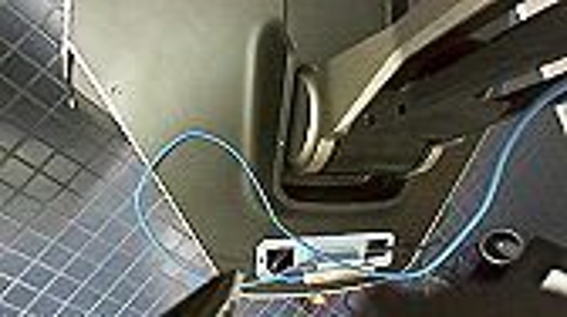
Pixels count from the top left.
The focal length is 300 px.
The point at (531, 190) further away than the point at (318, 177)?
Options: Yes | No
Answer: Yes
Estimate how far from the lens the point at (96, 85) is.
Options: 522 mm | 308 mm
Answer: 308 mm
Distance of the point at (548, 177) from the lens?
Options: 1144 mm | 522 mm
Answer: 1144 mm
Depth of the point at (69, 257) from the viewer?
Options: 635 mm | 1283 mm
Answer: 635 mm
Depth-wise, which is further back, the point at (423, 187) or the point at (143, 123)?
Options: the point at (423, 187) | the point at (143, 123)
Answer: the point at (423, 187)
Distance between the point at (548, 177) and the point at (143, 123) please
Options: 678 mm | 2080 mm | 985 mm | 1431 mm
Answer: 1431 mm
